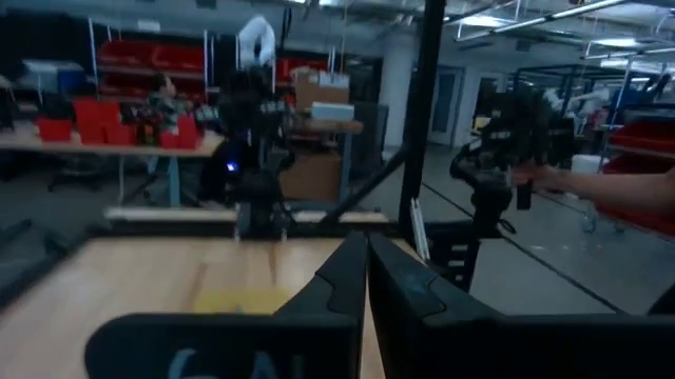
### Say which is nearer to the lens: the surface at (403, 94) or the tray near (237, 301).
the tray near (237, 301)

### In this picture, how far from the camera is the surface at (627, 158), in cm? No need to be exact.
344 centimetres

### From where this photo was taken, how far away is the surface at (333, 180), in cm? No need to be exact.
263 centimetres

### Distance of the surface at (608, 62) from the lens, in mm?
4767 millimetres

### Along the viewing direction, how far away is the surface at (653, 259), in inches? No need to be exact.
126 inches

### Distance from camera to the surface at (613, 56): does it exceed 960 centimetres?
no

